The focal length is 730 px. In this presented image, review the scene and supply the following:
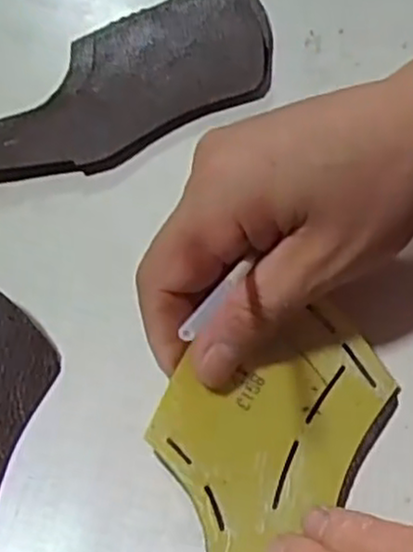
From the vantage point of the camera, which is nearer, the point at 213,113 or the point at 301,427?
the point at 301,427

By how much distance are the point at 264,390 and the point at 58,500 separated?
80 millimetres

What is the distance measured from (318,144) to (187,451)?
0.109 metres

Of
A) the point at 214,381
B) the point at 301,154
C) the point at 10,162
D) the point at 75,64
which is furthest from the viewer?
the point at 75,64

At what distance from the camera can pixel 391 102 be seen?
23.3 cm

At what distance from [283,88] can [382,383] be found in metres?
0.160

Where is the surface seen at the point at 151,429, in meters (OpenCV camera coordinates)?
(-0.018, 0.051, 0.244)

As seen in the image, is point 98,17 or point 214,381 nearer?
point 214,381

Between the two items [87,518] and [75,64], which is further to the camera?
[75,64]

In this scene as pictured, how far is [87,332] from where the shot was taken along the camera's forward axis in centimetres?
28.4

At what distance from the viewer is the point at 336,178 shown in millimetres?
220

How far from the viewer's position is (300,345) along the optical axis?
0.258 meters

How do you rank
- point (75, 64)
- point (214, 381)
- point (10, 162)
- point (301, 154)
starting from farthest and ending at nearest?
point (75, 64) > point (10, 162) > point (214, 381) > point (301, 154)

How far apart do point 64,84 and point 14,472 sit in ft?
0.621

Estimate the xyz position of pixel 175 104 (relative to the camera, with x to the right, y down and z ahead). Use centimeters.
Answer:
(-1.4, -7.9, 34.1)

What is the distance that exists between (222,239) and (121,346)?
0.073 meters

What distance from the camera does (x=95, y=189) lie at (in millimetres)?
324

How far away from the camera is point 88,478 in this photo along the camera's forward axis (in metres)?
0.256

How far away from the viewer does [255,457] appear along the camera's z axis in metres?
0.244

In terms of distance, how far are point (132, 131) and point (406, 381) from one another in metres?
0.167

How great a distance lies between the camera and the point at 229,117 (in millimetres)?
340

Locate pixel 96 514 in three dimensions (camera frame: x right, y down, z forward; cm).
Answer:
(-3.7, 8.1, 24.8)

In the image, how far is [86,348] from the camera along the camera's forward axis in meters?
0.280
